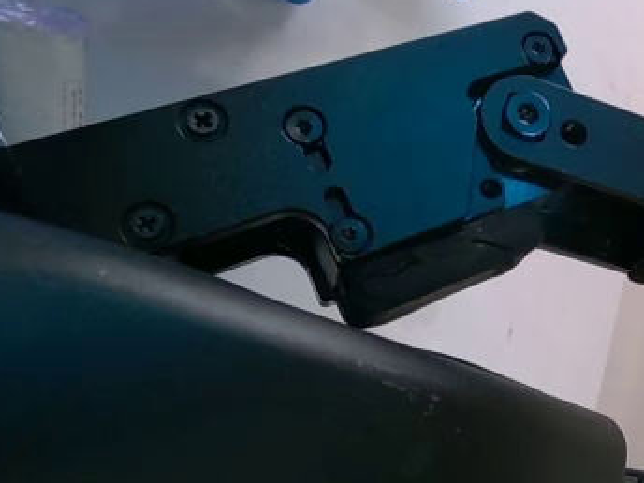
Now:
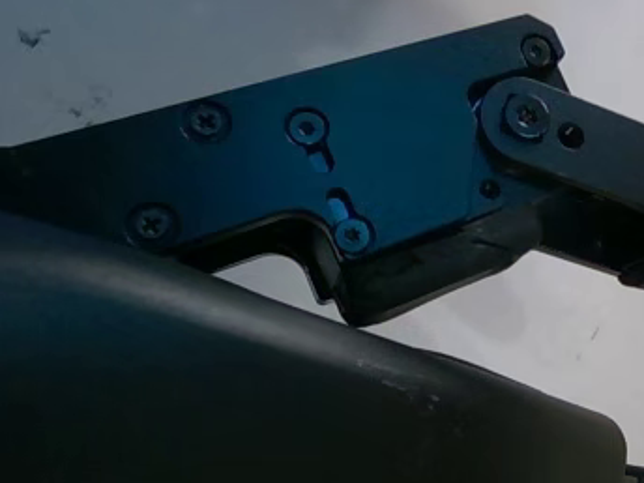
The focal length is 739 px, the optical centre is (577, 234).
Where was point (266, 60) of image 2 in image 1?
hidden
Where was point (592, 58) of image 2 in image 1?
hidden
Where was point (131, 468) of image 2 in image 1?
on the gripper
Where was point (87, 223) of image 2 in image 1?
on the gripper
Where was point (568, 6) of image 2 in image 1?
hidden
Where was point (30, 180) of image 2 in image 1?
on the gripper
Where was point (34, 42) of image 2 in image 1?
out of view
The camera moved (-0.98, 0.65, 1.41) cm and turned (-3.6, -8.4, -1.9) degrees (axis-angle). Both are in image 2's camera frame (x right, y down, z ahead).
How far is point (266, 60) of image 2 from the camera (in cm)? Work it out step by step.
Same point in image 1: hidden, so can't triangulate
Depth ~ 21.3 cm
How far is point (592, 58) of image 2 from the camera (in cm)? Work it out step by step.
Same point in image 1: hidden, so can't triangulate
Depth ~ 37.2 cm
